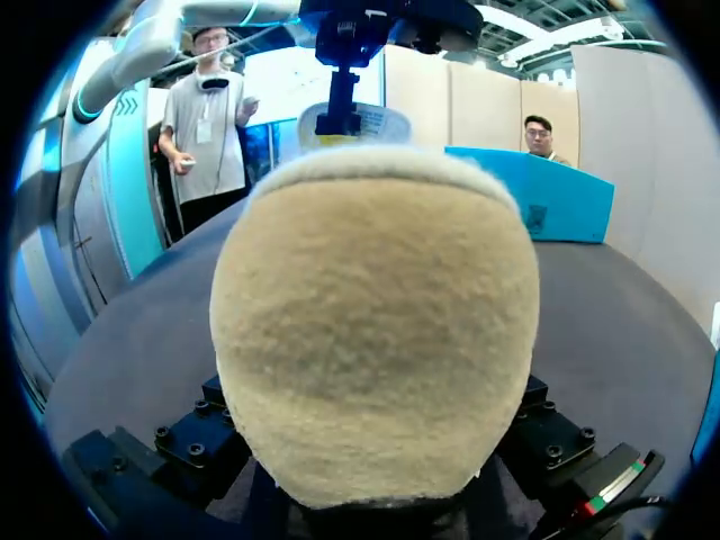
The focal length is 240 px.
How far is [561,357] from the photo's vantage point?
0.131 metres

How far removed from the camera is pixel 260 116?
4.379ft

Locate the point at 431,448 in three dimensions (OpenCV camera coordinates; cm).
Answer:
(1.3, 4.0, 4.3)

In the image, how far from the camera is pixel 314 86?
128.6 centimetres

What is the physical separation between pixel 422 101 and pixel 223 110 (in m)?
1.587

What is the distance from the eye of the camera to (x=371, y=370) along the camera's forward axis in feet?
0.141

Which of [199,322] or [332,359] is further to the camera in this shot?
[199,322]

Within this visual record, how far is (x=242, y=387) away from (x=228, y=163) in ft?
3.975

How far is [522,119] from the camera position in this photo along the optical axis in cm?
171.0

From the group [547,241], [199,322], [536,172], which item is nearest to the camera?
[199,322]

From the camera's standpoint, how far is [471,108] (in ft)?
5.545

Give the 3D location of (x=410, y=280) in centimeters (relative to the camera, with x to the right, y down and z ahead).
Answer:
(0.6, 0.1, 4.3)

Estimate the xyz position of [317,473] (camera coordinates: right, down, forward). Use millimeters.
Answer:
(-14, 49, 43)

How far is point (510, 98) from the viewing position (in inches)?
63.08

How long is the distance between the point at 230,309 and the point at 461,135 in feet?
7.828

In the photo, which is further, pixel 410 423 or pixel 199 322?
pixel 199 322

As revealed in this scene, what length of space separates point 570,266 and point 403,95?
77.11 inches

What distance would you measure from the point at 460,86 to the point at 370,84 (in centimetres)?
91.6

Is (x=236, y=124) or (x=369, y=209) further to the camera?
(x=236, y=124)

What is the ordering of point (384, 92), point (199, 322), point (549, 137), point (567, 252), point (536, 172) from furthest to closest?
point (384, 92)
point (549, 137)
point (567, 252)
point (536, 172)
point (199, 322)

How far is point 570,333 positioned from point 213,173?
1.257m

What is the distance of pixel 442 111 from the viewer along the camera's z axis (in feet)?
5.588

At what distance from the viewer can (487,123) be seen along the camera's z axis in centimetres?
175.8
